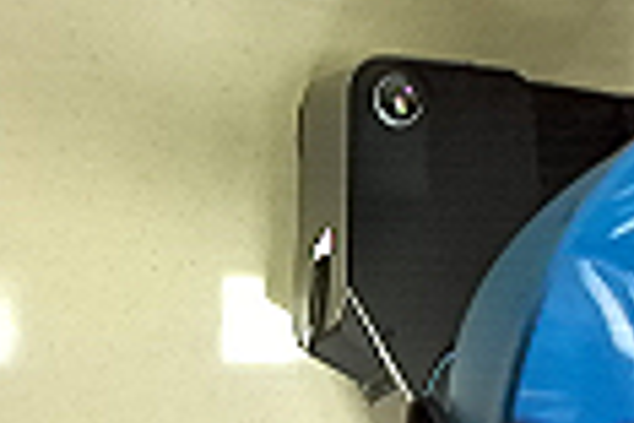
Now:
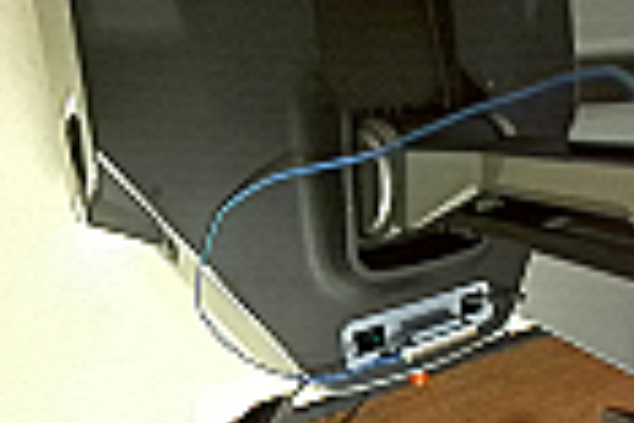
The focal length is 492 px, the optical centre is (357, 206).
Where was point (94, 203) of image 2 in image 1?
[328, 335]
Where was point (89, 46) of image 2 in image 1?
[355, 198]
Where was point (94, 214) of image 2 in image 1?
[318, 344]
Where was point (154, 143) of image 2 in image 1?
[393, 286]
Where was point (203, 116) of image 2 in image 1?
[437, 266]
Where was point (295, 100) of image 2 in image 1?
hidden
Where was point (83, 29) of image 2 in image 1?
[353, 185]
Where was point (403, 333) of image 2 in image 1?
out of view
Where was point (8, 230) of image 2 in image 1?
[220, 340]
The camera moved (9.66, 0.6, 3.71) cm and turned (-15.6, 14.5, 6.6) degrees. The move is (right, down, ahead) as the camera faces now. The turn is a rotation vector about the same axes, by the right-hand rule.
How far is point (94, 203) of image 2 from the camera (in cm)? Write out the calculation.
Match in image 1: (328, 335)
Lens distortion: small
With the camera's turn undone = (328, 335) rotated by (15.6, -14.5, -6.6) degrees = (209, 210)
Shift in x = 209 - 94 = 115 px
Pixels from centre = 209 - 357 = -148 px
Depth = (focal length * move right - pixels from centre * move ahead) / shift = (492 * 9.66 - (-148) * 3.71) / 115 = (4752.72 - (-549.08)) / 115 = 5301.8 / 115 = 46.1 cm
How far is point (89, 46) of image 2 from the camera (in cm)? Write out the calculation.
Match in image 1: (355, 198)
Lens distortion: small
With the camera's turn undone = (355, 198) rotated by (15.6, -14.5, -6.6) degrees = (215, 65)
Shift in x = 215 - 89 = 126 px
Pixels from centre = 215 - 357 = -142 px
Depth = (focal length * move right - pixels from centre * move ahead) / shift = (492 * 9.66 - (-142) * 3.71) / 126 = (4752.72 - (-526.82)) / 126 = 5279.54 / 126 = 41.9 cm
